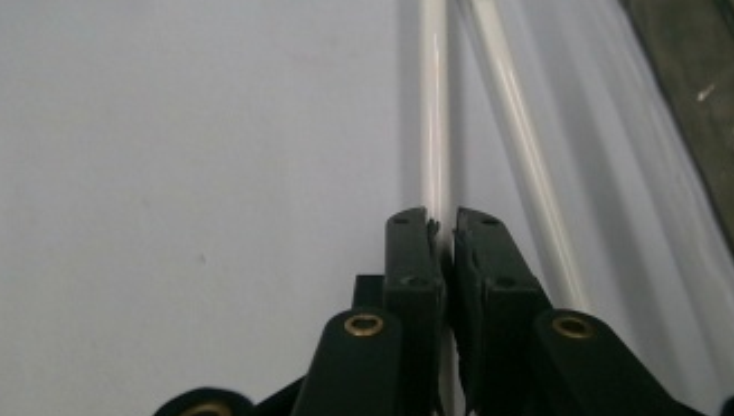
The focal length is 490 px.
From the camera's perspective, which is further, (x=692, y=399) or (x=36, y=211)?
(x=36, y=211)

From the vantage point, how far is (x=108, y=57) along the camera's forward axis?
0.145 meters

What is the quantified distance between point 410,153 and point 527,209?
1.33 inches

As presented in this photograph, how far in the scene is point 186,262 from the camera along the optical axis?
0.398 feet

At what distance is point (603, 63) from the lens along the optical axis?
0.457ft

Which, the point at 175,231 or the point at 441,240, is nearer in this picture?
the point at 441,240

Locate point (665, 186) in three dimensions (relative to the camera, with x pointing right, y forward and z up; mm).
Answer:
(79, 125, 6)

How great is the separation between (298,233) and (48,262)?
6.2 centimetres

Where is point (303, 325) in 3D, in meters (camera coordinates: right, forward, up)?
(-0.015, 0.115, -0.028)

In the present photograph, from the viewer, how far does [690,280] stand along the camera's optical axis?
0.379ft

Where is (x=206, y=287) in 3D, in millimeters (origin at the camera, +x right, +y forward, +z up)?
(-38, 119, -19)

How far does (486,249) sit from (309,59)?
0.087 m

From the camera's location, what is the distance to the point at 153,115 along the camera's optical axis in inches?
5.40

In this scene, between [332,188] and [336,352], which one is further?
[332,188]

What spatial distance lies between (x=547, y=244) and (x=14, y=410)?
127mm

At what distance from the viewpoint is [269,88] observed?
13.9 cm

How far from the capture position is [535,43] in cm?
14.3

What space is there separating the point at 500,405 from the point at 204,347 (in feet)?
0.235

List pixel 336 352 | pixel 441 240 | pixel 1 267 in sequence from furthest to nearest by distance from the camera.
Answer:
pixel 1 267 → pixel 441 240 → pixel 336 352

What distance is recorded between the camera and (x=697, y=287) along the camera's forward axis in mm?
115

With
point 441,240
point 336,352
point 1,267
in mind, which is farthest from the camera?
point 1,267

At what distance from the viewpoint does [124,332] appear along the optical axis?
0.380 ft
